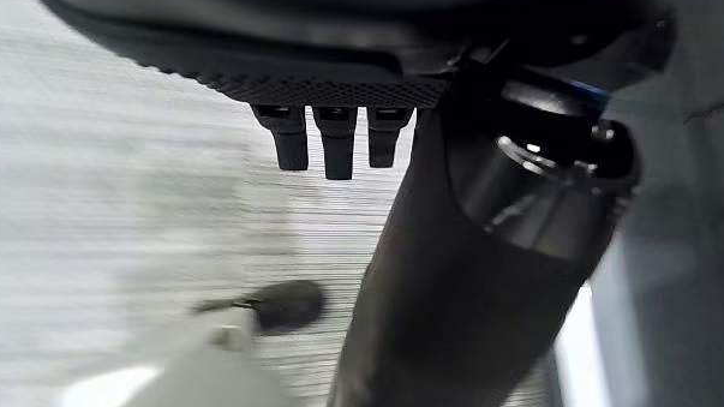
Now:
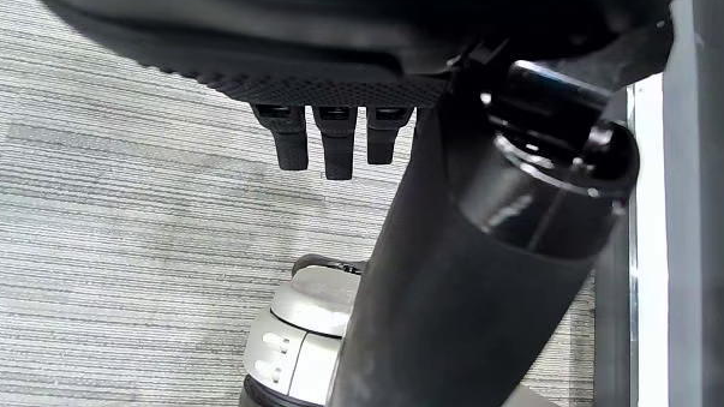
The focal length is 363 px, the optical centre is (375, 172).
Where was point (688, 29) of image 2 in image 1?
hidden
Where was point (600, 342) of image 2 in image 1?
out of view
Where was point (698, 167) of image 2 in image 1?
[637, 343]
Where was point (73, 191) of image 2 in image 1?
out of view
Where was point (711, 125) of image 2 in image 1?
[643, 287]
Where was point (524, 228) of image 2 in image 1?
on the gripper
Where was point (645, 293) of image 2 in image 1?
out of view
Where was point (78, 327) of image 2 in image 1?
out of view
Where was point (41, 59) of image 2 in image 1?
out of view
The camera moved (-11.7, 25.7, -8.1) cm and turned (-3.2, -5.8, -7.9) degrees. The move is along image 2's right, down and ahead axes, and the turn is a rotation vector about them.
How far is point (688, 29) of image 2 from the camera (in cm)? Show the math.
Same point in image 1: hidden, so can't triangulate
Depth ≈ 57.2 cm
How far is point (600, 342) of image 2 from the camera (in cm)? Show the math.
Same point in image 1: out of view, so can't triangulate
Depth ≈ 59.0 cm
